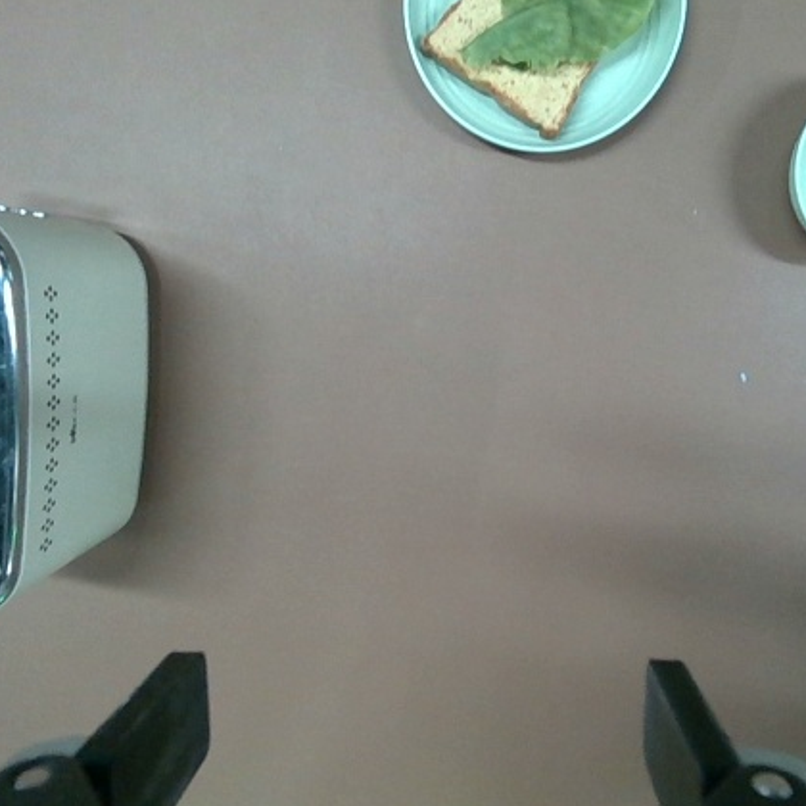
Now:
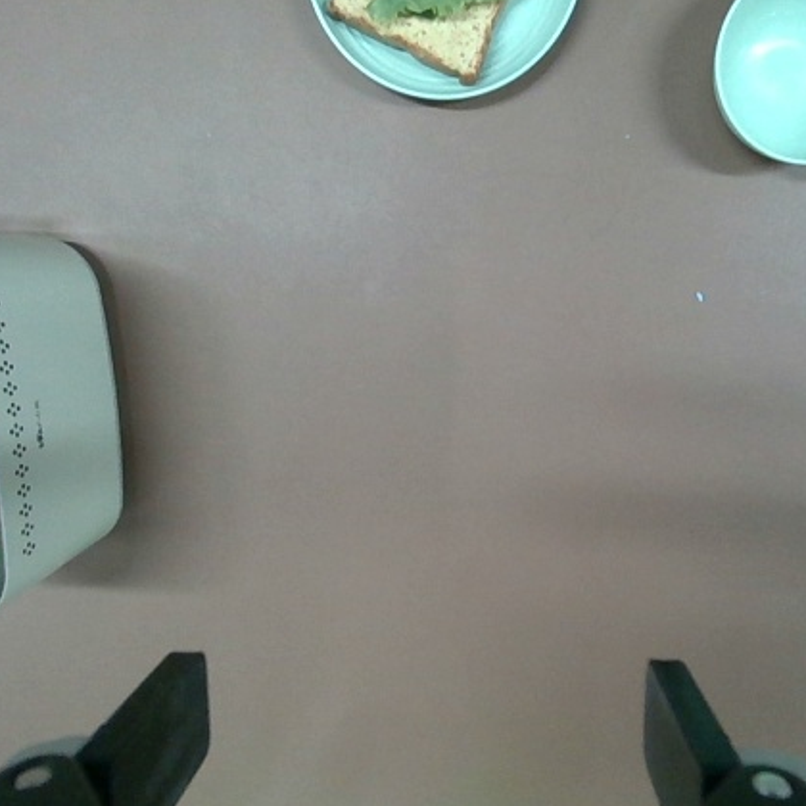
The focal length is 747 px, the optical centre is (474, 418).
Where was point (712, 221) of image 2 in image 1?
[766, 306]
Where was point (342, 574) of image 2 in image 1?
[347, 603]
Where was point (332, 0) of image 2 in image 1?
[427, 38]
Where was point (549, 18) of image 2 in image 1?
[636, 87]
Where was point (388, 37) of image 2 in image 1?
[477, 82]
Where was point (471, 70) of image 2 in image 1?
[553, 125]
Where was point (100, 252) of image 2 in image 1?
[152, 248]
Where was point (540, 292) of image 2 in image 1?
[587, 351]
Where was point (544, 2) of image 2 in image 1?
[633, 71]
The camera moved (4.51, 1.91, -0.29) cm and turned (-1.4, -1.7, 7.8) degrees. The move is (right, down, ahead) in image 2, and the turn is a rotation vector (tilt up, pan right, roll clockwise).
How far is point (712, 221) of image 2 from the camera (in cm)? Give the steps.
Match in image 1: (766, 306)
Lens distortion: small
With the camera's turn undone = (766, 306) rotated by (1.4, 1.7, -7.8) degrees = (774, 245)
Shift in x = 774 - 712 = 62 px
Pixels from centre = 774 - 474 = 300 px
Depth = (focal length × move right - pixels from centre × move ahead) / shift = (747 × 4.51 - 300 × (-0.29)) / 62 = (3368.97 - (-87)) / 62 = 3455.97 / 62 = 55.7 cm
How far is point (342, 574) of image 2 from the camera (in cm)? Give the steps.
Match in image 1: (347, 603)
Lens distortion: small
With the camera's turn undone = (347, 603) rotated by (1.4, 1.7, -7.8) degrees = (395, 597)
Shift in x = 395 - 342 = 53 px
Pixels from centre = 395 - 474 = -79 px
Depth = (focal length × move right - pixels from centre × move ahead) / shift = (747 × 4.51 - (-79) × (-0.29)) / 53 = (3368.97 - 22.91) / 53 = 3346.06 / 53 = 63.1 cm
